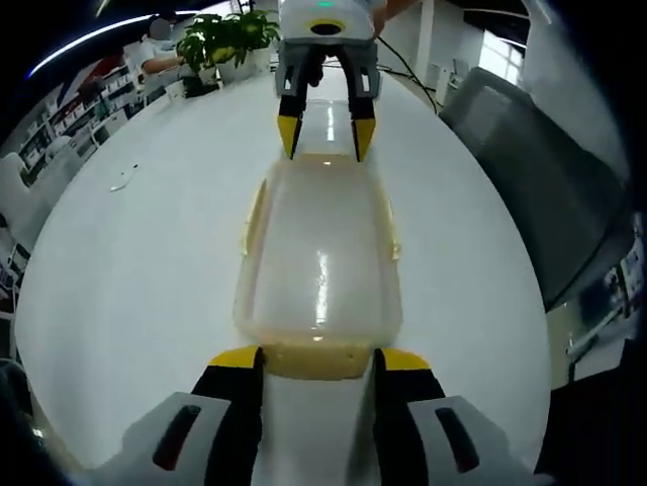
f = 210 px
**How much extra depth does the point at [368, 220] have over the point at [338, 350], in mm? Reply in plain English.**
The point at [368, 220] sits 63 mm further back.

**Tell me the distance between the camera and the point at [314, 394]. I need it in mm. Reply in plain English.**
Looks like 110 mm.

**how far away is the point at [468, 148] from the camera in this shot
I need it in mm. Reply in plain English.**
The depth is 325 mm.

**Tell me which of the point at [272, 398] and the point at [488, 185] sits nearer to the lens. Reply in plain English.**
The point at [272, 398] is in front.

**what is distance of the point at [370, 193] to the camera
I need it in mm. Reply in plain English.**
I'd estimate 193 mm.

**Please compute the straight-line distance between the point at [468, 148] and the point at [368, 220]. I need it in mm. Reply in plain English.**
Around 359 mm.

